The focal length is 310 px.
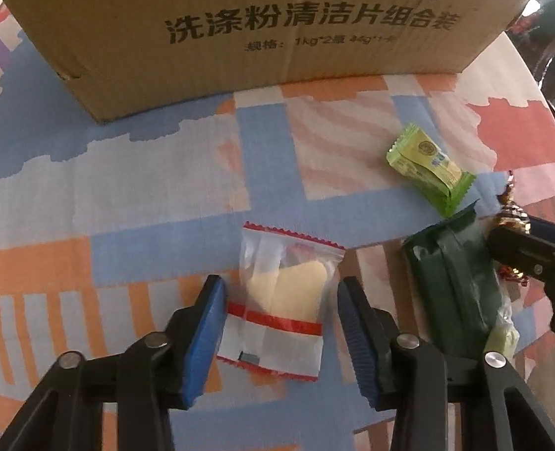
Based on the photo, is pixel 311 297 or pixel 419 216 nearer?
pixel 311 297

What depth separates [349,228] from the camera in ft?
0.442

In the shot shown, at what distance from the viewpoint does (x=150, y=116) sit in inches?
5.46

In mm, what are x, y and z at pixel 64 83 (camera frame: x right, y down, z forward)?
(-90, -58, 94)

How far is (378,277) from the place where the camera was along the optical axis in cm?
13.1

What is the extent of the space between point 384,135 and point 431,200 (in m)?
0.042

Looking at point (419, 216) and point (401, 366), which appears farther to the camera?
point (419, 216)

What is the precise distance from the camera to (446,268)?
0.123 m

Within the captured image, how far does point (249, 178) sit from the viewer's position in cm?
13.6

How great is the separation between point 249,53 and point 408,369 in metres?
0.129

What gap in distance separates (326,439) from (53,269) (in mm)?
152

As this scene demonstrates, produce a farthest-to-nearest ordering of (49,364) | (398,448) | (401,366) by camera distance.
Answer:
1. (49,364)
2. (401,366)
3. (398,448)

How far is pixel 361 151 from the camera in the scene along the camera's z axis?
14.3 centimetres

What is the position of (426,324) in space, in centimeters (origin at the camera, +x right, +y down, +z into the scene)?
(7.0, 4.8, 12.7)

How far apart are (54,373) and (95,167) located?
106 mm

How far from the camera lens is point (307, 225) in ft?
0.438

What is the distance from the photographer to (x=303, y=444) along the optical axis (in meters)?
0.113
